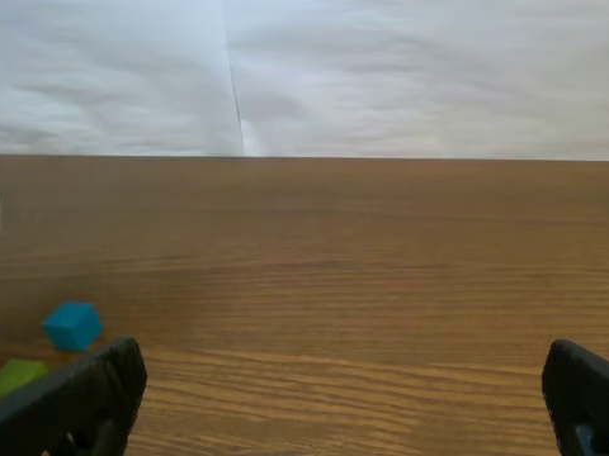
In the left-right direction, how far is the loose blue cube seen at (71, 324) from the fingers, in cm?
Approximately 21.2 centimeters to the left.
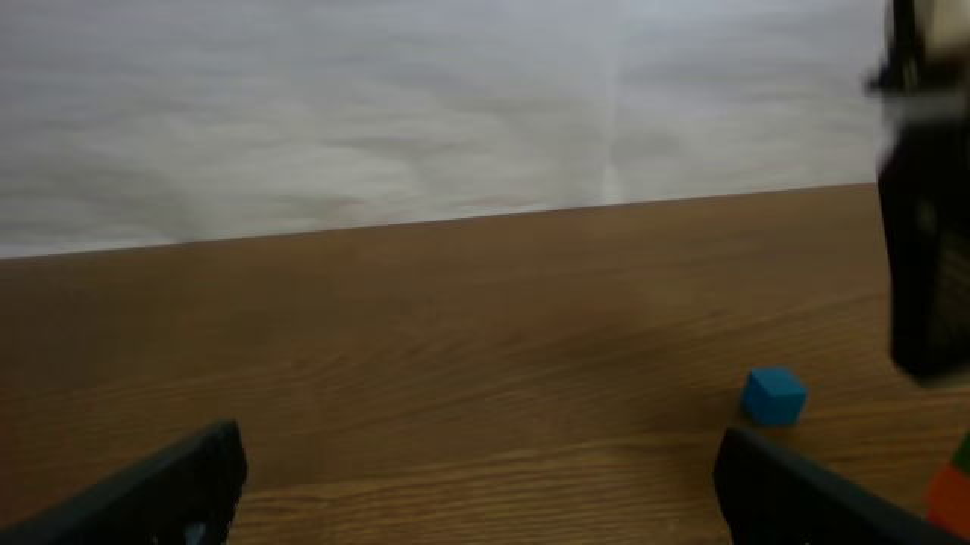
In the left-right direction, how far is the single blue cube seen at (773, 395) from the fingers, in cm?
Approximately 18.0 centimeters to the right.
